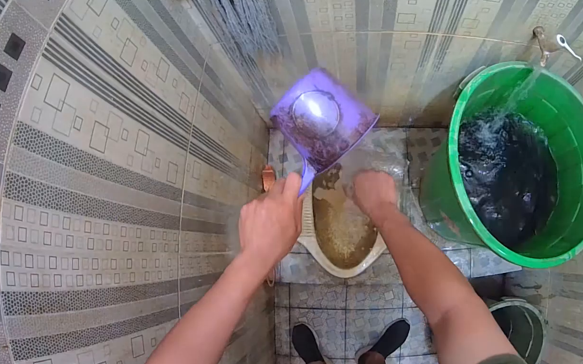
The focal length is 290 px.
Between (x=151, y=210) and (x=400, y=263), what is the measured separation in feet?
1.42

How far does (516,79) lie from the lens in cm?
55.6

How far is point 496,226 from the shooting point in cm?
67.4

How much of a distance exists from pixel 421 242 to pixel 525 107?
0.68m

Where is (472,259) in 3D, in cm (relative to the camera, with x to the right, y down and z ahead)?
(70.2, 32.4, 97.2)

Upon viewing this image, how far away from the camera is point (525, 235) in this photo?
0.63 metres

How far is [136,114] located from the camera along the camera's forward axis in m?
0.44

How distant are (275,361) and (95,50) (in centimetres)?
138.3

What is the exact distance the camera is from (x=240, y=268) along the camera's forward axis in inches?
15.04

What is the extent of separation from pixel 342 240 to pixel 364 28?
2.590 feet

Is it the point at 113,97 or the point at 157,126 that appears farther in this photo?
the point at 157,126

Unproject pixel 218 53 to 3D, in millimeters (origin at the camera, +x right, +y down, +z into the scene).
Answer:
(-202, -334, 709)

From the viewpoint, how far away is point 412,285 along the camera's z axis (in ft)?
1.25

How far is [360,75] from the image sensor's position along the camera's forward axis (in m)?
0.78

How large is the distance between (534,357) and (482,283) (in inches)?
23.53

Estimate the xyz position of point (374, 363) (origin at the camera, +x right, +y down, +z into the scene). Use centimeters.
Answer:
(29.8, 72.6, 96.1)

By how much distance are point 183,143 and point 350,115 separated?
376mm

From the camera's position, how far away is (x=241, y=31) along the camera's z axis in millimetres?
556

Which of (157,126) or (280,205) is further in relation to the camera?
(157,126)

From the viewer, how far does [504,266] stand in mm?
929
